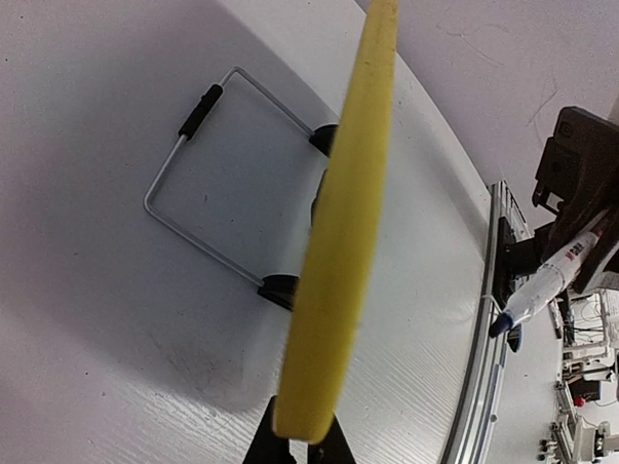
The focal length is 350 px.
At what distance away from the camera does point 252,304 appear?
0.773 feet

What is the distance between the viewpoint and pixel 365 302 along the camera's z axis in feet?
1.02

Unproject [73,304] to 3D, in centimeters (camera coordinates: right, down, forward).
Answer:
(-12.9, 4.0, 15.9)

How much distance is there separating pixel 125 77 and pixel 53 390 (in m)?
0.21

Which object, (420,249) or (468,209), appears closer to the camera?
(420,249)

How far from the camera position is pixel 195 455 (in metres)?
0.18

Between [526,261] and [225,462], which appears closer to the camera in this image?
[225,462]

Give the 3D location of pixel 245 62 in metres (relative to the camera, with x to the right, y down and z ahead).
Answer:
(-0.059, -0.160, 0.298)

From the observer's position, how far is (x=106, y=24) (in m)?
0.21

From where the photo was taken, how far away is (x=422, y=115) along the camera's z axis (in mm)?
526

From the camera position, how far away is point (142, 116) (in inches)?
8.54

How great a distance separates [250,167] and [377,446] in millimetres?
265

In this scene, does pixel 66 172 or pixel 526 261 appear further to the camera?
pixel 526 261

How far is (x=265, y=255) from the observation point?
0.836 feet

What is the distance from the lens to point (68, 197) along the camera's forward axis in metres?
0.17

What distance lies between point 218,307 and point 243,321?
21 millimetres

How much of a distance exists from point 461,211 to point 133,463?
52.5 cm

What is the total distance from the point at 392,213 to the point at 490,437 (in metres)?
0.34

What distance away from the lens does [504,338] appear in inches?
19.24

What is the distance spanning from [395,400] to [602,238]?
260 mm

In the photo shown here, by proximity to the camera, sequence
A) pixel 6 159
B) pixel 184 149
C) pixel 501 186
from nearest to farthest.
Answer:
1. pixel 6 159
2. pixel 184 149
3. pixel 501 186

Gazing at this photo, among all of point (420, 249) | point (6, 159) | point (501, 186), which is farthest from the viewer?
point (501, 186)

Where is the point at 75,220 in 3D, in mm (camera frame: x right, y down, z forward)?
(-136, -7, 172)
